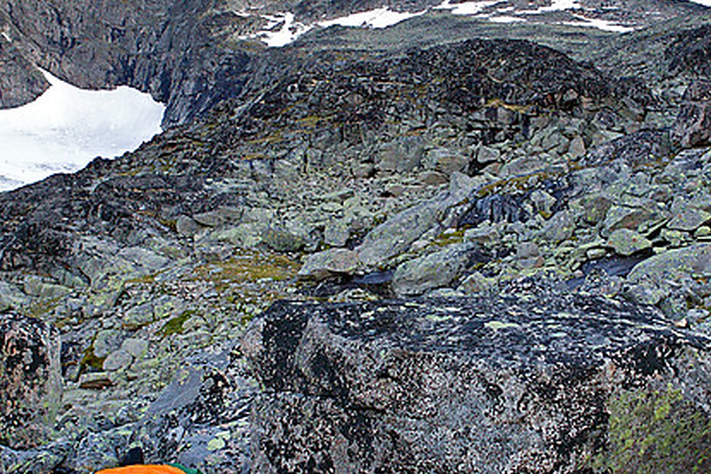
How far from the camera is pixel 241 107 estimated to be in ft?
151

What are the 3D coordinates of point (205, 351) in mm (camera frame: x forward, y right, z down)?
(14635, -3026, 2377)

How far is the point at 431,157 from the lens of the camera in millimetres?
33639

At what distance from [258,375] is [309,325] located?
71cm

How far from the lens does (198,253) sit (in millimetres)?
26557

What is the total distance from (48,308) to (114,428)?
590 inches

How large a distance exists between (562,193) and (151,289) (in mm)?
12998

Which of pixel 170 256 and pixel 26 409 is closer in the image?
pixel 26 409

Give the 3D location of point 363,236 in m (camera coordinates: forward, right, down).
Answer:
(25.84, 0.38, -0.01)

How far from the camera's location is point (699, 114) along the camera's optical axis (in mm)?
22080

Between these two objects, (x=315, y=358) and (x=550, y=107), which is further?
(x=550, y=107)

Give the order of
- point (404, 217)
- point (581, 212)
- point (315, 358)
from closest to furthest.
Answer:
point (315, 358)
point (581, 212)
point (404, 217)

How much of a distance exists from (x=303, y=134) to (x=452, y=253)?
821 inches

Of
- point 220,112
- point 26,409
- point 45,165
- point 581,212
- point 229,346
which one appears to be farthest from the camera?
point 45,165

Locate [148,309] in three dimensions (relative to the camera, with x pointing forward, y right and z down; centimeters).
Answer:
(1942, -548, 200)

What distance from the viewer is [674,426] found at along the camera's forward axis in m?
4.58

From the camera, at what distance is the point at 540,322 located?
5153 millimetres

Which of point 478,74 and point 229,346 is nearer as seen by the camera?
point 229,346

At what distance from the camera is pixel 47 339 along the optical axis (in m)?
8.06

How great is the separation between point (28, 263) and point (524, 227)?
1758cm

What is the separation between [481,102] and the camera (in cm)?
3776

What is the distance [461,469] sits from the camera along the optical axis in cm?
424

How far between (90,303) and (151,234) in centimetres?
694
